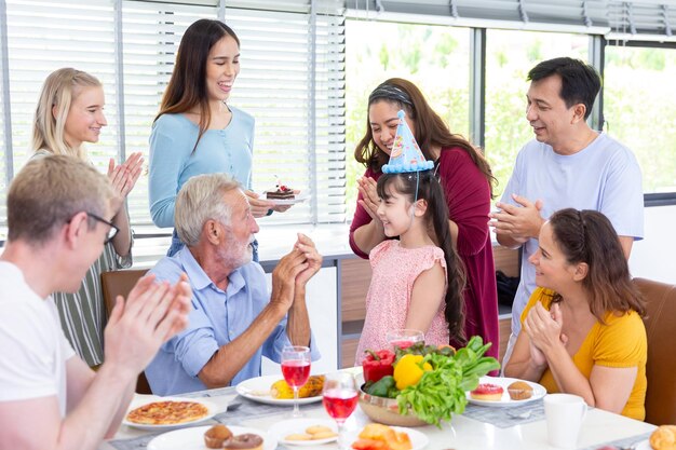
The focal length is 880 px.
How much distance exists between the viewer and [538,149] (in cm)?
304

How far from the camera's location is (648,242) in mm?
5250

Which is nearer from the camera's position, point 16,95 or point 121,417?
point 121,417

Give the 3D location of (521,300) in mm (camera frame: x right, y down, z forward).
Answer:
(611, 252, 2947)

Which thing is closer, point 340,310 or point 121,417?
point 121,417

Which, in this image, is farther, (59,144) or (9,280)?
(59,144)

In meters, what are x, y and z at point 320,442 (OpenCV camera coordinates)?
(-0.04, 0.44, 1.76)

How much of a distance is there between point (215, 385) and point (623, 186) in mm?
1426

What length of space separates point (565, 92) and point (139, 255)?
1974 millimetres

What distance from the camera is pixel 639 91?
5.60 metres

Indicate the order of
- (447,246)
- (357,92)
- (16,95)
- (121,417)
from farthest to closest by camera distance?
1. (357,92)
2. (16,95)
3. (447,246)
4. (121,417)

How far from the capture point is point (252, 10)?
13.7 feet

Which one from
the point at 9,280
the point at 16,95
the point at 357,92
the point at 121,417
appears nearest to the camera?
the point at 9,280

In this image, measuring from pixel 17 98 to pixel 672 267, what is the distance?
384cm

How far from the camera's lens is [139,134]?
13.0 ft

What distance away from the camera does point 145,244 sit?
403cm

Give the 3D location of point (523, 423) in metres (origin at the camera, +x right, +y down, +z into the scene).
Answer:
(0.40, 0.42, 1.89)

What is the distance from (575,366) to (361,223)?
1.13 m

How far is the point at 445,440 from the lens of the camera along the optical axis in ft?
5.88

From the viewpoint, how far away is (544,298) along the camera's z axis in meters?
2.52

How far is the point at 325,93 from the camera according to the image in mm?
4406

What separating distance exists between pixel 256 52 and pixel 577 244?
234cm

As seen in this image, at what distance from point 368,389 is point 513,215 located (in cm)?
105
